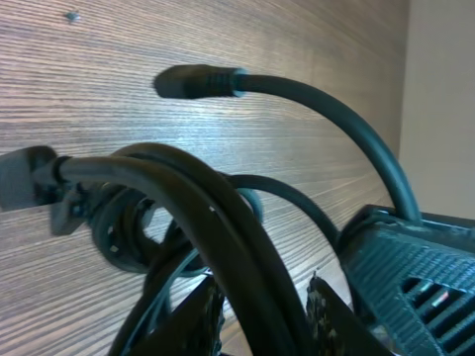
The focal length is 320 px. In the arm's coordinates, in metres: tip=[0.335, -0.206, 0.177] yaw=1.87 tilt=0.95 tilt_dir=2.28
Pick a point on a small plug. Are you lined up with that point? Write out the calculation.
Small plug: pixel (197, 80)
Where the gripper would land if lowered straight down: (42, 204)
Offset right in the image ≈ 0.008 m
Offset up in the image ≈ 0.066 m
Image right, in the arm's axes = (cos(yaw), sin(yaw)) = (cos(1.87), sin(1.87)) = (-0.295, 0.956)
Image up, in the arm's axes = (-sin(yaw), cos(yaw)) = (-0.956, -0.295)
Move = offset right × image right + offset up × image up = 0.008 × (-0.295, 0.956) + 0.066 × (-0.956, -0.295) = (-0.065, -0.012) m
Goal = tip + move = (0.335, -0.206) + (-0.065, -0.012) = (0.270, -0.218) m
Distance to move = √((-0.065)² + (-0.012)²) = 0.066 m
Lined up (within 0.02 m)? 0.066 ≥ 0.02, so no
